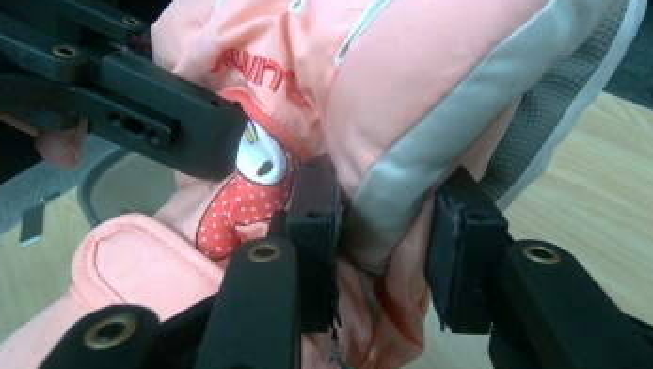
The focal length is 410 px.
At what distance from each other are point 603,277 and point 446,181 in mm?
287

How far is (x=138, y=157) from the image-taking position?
1.214 feet

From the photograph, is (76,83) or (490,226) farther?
(76,83)

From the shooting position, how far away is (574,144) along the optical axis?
0.38 meters

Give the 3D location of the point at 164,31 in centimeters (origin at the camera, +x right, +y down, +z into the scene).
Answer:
(-5.1, -4.8, 12.8)

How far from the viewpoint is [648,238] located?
0.31m

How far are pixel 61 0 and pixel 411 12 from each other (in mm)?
108

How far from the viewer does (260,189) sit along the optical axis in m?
0.09

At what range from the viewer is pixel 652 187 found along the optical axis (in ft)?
1.10

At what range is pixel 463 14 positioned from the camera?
0.226 ft

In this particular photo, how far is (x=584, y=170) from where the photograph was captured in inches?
14.05

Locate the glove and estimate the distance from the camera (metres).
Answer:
(430, 66), 0.072 metres

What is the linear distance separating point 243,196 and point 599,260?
0.32 meters

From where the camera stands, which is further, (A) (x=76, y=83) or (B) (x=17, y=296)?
(B) (x=17, y=296)

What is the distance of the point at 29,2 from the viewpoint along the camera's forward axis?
0.395ft

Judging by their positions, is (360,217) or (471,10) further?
(360,217)

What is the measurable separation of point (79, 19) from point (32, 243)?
397mm

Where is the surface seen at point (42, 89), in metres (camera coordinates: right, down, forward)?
(-0.064, -0.021, 0.092)
